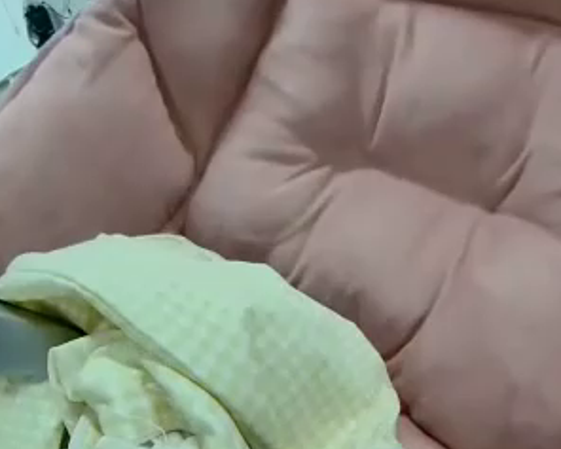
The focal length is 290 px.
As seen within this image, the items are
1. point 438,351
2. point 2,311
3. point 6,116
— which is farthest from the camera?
point 6,116

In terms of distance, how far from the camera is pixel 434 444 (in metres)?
0.131

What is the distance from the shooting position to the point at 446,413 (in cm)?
13.2

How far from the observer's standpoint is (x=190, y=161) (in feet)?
0.892

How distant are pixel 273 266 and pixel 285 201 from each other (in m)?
0.050

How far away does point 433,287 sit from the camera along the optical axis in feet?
0.543

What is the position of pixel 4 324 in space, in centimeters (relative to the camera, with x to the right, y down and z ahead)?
(-10.1, 3.0, 7.1)

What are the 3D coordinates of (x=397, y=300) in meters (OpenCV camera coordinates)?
(0.074, 0.043, 0.173)

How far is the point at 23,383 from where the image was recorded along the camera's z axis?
8.2 cm

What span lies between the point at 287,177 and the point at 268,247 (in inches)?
2.22

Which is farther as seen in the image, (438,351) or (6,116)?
(6,116)

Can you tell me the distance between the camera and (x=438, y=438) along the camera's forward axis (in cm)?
13.2

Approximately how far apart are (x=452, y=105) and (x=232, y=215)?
17.5 cm

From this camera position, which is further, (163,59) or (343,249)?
(163,59)

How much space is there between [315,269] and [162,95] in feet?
0.683

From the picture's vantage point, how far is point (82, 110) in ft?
0.682

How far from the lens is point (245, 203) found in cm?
23.5

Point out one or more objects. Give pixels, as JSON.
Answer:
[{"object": "seat", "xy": [505, 160]}]
